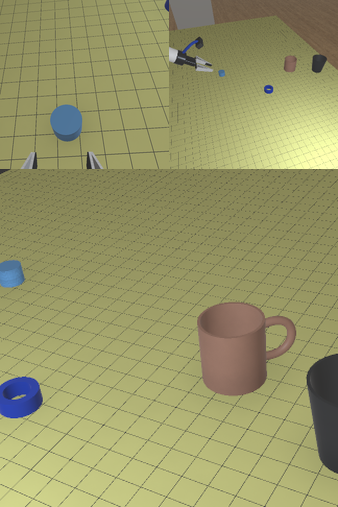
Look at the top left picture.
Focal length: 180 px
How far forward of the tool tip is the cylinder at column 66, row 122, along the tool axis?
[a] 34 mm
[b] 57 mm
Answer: [b]
